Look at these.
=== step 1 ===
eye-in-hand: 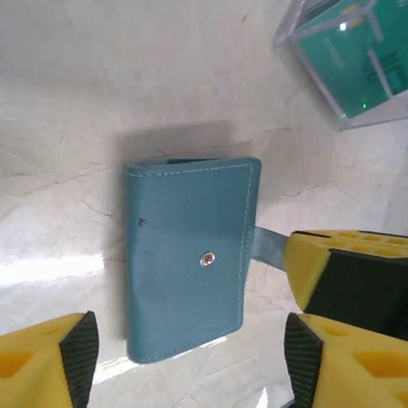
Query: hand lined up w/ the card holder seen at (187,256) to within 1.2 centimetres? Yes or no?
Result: no
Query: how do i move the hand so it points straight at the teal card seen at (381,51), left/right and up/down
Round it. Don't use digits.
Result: eleven centimetres to the right, seven centimetres up
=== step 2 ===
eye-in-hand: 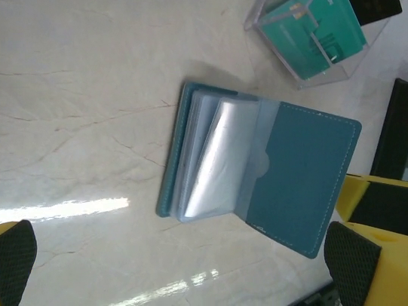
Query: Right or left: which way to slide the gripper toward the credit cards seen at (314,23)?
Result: right
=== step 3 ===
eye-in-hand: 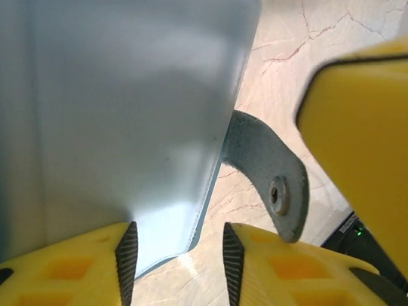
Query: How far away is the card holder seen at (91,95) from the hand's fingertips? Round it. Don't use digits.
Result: six centimetres
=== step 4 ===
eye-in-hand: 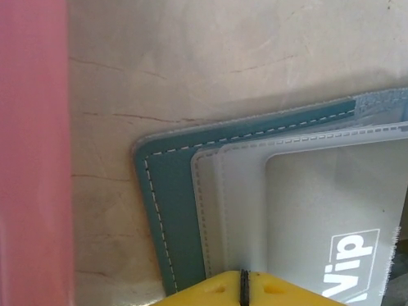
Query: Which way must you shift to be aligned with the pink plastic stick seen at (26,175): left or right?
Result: left
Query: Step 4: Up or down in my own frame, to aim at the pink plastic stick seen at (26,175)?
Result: up
